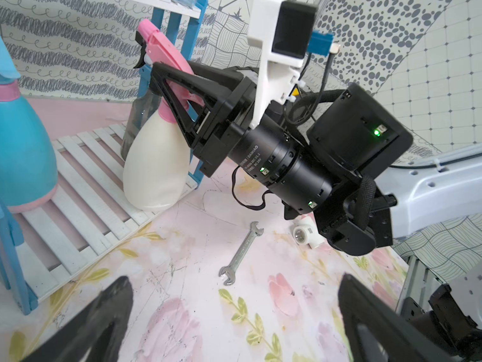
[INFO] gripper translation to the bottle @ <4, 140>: 234 mm to the left; 11 mm up; 143 mm forward
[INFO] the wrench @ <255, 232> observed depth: 443 mm
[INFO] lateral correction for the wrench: right
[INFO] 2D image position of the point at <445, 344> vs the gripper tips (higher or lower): lower
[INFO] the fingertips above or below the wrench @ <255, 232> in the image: below
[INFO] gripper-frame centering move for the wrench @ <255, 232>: 41 mm to the right; 227 mm down
